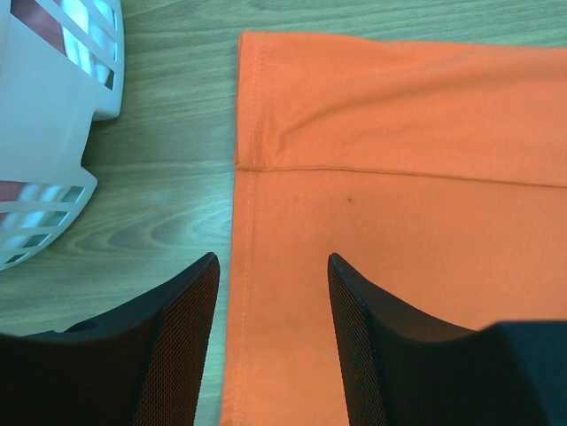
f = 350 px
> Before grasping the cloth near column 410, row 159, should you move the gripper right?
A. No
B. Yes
B
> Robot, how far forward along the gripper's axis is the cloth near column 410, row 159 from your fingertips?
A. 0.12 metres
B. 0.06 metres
A
